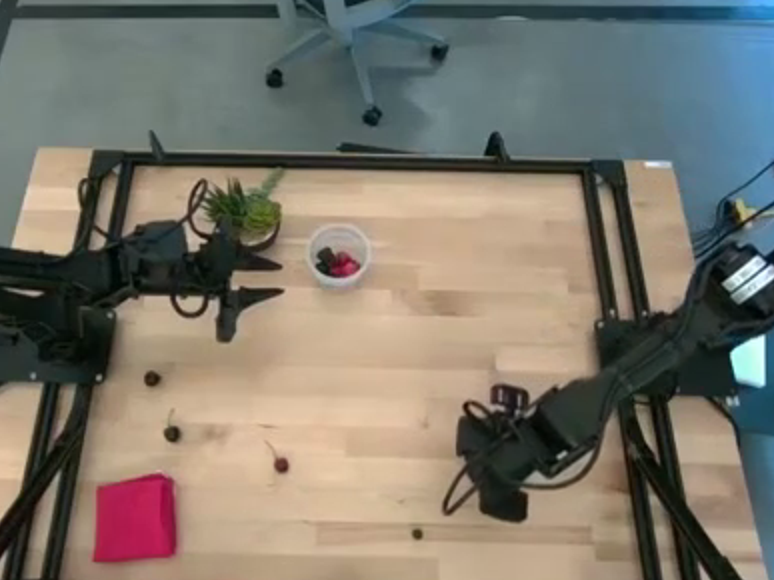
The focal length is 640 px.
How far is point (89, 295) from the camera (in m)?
0.828
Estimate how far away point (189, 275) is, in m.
0.877
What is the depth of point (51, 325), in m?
0.897
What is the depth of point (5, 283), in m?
0.768
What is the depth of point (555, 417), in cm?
74.0
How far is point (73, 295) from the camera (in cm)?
82.8
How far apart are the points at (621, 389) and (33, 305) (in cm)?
76.7
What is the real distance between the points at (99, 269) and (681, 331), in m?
0.700
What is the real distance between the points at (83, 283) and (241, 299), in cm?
20.7
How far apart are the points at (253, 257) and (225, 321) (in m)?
0.115
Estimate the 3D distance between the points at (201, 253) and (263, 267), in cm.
10.4
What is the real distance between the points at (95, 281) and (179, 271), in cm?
10.9
